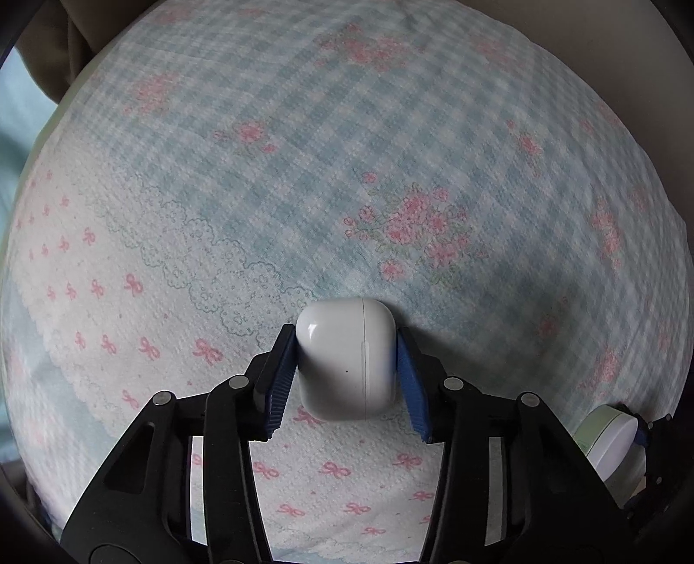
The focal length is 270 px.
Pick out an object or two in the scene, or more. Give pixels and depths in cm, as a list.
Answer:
- white earbud case (347, 360): 9.8 cm
- checked blue-and-white bedspread (304, 152): 11.6 cm

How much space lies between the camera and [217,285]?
0.365 ft

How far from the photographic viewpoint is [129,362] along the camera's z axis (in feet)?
0.350

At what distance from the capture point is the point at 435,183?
0.382ft

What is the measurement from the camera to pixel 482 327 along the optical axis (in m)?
0.114

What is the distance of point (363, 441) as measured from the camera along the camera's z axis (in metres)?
0.109

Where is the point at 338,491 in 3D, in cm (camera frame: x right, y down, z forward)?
(-0.5, 12.3, 10.7)

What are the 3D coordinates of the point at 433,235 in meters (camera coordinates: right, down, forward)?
(0.039, -0.014, 0.115)

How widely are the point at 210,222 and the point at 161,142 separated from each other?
66 mm

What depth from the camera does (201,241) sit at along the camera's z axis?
11.2cm

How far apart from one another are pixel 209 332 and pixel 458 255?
0.121 meters

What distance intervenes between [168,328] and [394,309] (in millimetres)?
110

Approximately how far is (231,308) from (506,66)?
23.3 centimetres

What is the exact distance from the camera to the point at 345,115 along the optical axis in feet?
0.385

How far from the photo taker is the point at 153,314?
10.9cm
